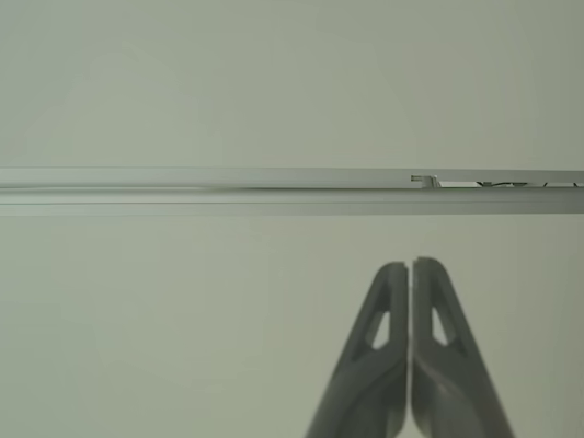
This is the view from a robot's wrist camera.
Which sits further from the lens, pixel (x=335, y=162) or pixel (x=530, y=431)?
pixel (x=530, y=431)

Which sits further from the lens, pixel (x=155, y=375) or pixel (x=459, y=111)?
pixel (x=155, y=375)

Work out how far pixel (x=16, y=31) is from the camera's viewpoint.
28.9 in

Along the viewing direction, how far away is pixel (x=228, y=196)?
30.7 in

Estimate the distance between the camera and pixel (x=254, y=365).
35.0 in

For the log: distance between pixel (x=459, y=111) and pixel (x=335, y=162)?
7.0 in

